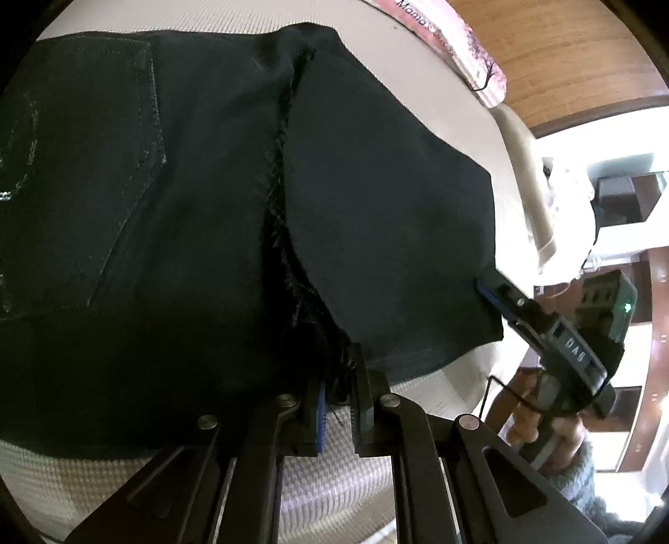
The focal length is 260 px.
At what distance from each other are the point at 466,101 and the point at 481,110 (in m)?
0.100

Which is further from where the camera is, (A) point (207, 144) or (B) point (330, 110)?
(B) point (330, 110)

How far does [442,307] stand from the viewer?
177 millimetres

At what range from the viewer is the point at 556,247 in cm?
66.8

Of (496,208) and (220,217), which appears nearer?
(220,217)

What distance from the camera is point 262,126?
10.9 cm

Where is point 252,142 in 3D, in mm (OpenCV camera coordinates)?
(-40, -68, 106)

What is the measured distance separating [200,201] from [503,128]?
2.643 ft

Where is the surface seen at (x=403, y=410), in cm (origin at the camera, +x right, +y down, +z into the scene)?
(2.1, 4.0, 7.2)

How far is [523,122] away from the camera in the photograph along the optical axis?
1.753 feet

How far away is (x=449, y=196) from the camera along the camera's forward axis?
196mm

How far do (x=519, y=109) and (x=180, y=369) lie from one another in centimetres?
95.4

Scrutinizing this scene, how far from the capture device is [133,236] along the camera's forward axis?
7.6cm

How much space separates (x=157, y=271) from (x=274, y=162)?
7.3cm

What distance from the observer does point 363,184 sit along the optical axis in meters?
0.143

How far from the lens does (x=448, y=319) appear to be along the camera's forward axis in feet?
0.593

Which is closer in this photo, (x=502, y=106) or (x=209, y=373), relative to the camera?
(x=209, y=373)
